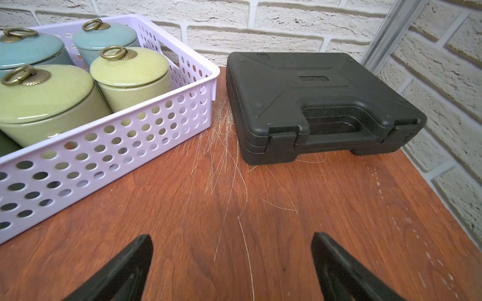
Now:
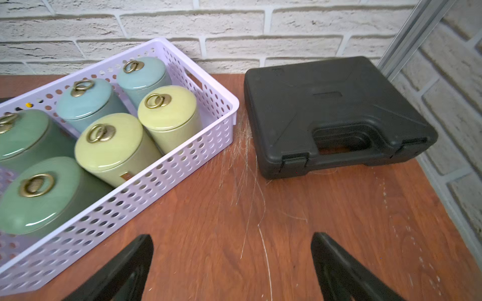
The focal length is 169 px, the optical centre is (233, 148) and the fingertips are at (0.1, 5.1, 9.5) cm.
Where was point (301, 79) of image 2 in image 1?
[287, 63]
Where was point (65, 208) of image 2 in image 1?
out of view
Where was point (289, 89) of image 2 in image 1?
[275, 69]
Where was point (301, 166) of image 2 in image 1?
[290, 145]
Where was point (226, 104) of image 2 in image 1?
[205, 74]
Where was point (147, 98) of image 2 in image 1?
[105, 50]
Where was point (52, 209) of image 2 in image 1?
out of view
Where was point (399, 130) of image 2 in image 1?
[390, 110]
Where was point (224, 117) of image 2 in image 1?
[201, 81]
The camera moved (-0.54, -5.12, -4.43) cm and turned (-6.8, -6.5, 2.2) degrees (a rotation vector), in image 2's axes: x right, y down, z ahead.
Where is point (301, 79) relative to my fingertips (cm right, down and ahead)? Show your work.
Match in image 1: (287, 63)
Lens distortion: small
Without the rotation = (287, 63) rotated by (6.8, 6.5, -2.2) degrees = (310, 29)
Parallax in y = 29 − 79 = -50 px
Pixels from centre = 29 − 148 = -119 px
Depth = (focal length × move down − pixels from centre × move ahead) ÷ parallax = (169 × (-5.12) − (-119) × (-4.43)) ÷ (-50) = (-865.28 − 527.17) ÷ (-50) = -1392.45 ÷ (-50) = 27.8 cm
Right of the camera ≈ 11.2 cm
Down from the camera ≈ -10.5 cm
Offset = (right, down, depth) − fingertips = (11.2, -10.5, 27.8) − (0.1, 5.1, 9.5) = (11.1, -15.6, 18.3) cm
If I closed now, would that point be between the fingertips? no
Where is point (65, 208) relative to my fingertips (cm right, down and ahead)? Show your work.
Match in image 1: out of view, so can't triangulate
Depth by eye ≈ 17.8 cm
Right of the camera ≈ -17.7 cm
Down from the camera ≈ 5.9 cm
Offset = (right, down, depth) − fingertips = (-17.7, 5.9, 17.8) − (0.1, 5.1, 9.5) = (-17.8, 0.8, 8.3) cm
If I closed now, would that point be between the fingertips? no
